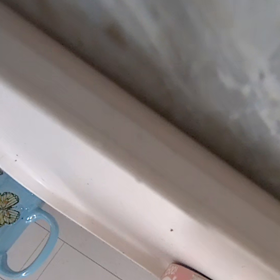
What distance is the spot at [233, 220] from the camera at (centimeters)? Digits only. 6.1
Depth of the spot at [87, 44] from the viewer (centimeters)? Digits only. 8.0
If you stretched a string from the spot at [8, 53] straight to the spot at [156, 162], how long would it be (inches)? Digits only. 1.2
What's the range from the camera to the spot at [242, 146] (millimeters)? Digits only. 66
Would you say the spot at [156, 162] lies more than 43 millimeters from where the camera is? Yep.
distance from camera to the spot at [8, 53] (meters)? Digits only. 0.076
